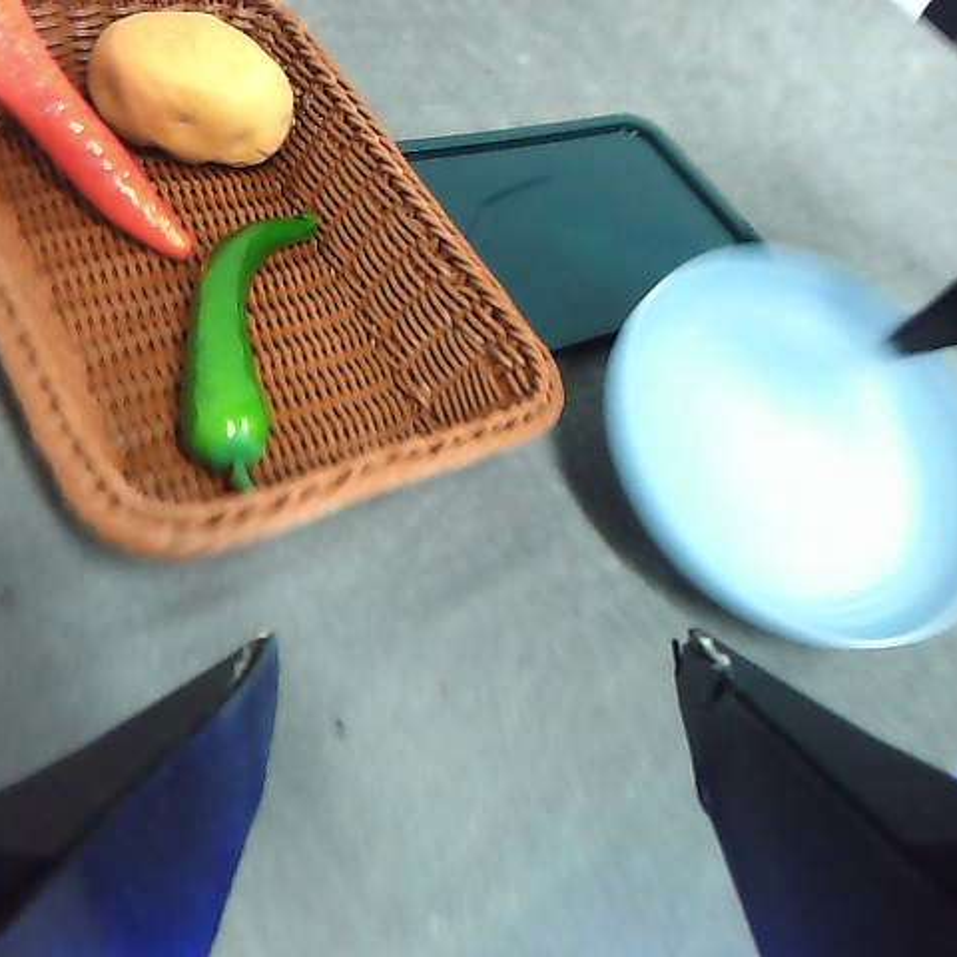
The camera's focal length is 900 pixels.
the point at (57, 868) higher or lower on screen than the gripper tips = Lower.
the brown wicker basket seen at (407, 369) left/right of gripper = Left.
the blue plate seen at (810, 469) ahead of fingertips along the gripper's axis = 12.1 inches.
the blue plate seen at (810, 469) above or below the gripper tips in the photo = Above.
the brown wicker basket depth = 16.0 inches.
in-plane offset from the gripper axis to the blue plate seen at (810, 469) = Right by 6.4 inches, down by 3.2 inches.
